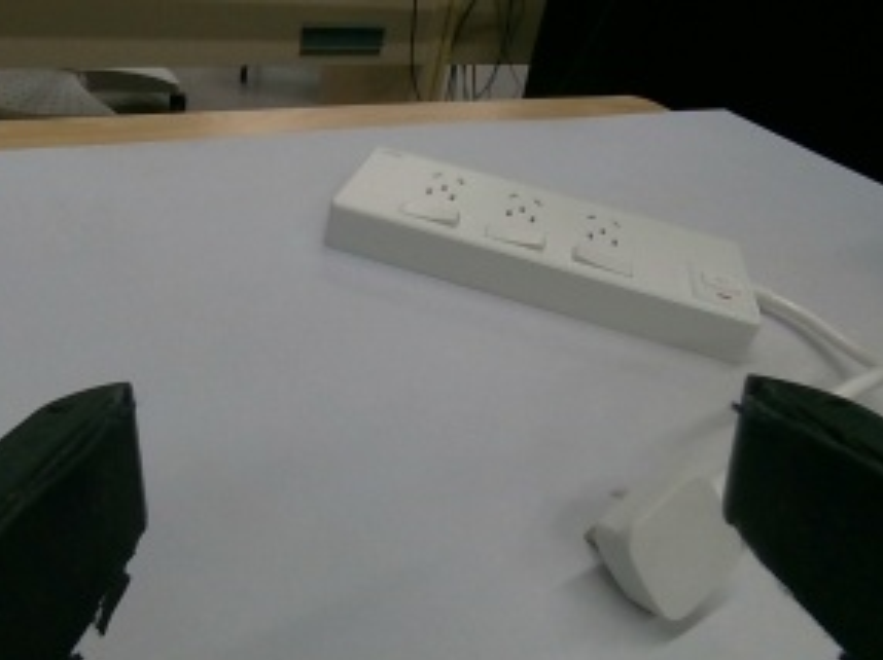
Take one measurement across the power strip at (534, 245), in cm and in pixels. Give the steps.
Physical size ≈ 20.9 cm
Edges: (342, 191), (757, 309)
Apparent size = √((757 - 342)² + (309 - 191)²) = 431 px
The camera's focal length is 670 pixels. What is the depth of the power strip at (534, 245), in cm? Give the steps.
Depth = focal length × physical size / apparent size = 670 × 20.9 / 431 = 32.5 cm
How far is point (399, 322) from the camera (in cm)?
30.6
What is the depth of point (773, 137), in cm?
62.1
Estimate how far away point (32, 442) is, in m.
0.075
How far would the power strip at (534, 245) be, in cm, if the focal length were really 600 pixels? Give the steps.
Depth = focal length × physical size / apparent size = 600 × 20.9 / 431 = 29.1 cm
